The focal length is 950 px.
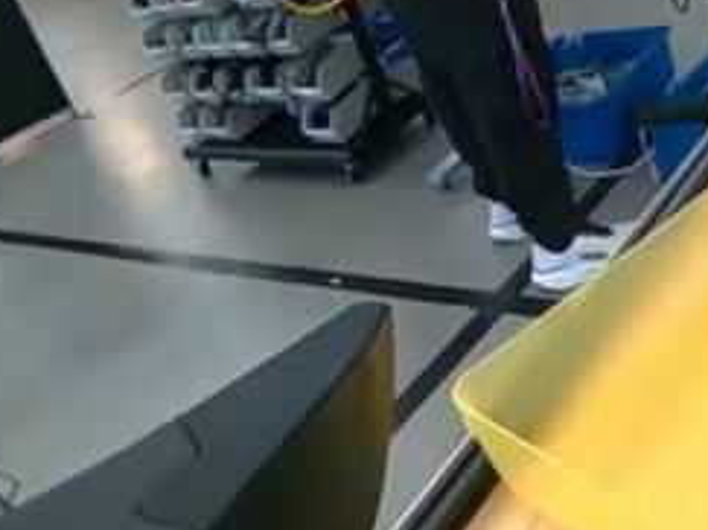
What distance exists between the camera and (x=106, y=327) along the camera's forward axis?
10.129ft

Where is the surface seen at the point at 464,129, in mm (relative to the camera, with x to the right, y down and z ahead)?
(256, -308, 2126)

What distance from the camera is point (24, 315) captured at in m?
3.380

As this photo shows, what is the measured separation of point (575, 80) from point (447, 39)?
132.8 cm

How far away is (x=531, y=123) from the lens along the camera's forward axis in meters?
1.958

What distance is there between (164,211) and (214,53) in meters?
0.664

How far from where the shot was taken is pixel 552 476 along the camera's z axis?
429mm

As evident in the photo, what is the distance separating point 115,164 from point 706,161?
158.11 inches

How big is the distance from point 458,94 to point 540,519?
5.338 ft

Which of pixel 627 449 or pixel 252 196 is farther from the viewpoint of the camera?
pixel 252 196

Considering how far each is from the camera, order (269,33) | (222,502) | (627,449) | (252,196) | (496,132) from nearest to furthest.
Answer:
(222,502)
(627,449)
(496,132)
(269,33)
(252,196)

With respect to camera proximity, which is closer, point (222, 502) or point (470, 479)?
point (222, 502)

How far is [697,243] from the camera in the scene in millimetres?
573

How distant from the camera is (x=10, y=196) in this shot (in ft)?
15.230

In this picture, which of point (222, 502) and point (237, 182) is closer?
point (222, 502)

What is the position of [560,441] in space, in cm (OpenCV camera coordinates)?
(11.7, 9.9, 52.5)

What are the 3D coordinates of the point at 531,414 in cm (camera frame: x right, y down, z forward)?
(9.9, 8.3, 52.1)

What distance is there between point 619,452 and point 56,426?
2.364 m

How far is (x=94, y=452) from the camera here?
2.510 meters

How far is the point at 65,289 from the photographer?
3450 millimetres

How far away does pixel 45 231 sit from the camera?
13.212ft

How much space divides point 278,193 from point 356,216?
505 millimetres

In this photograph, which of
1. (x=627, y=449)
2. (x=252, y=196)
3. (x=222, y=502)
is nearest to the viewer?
(x=222, y=502)
